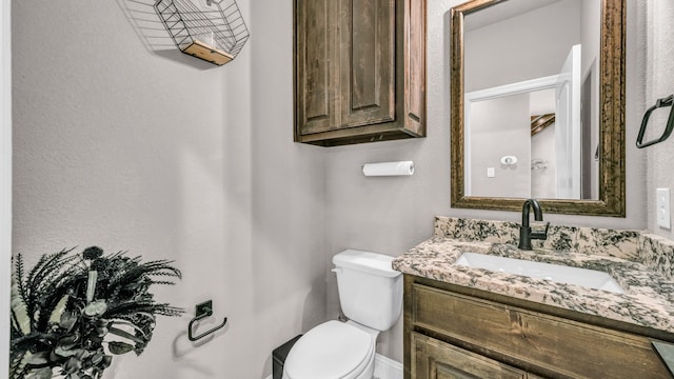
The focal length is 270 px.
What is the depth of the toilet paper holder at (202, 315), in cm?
119.1
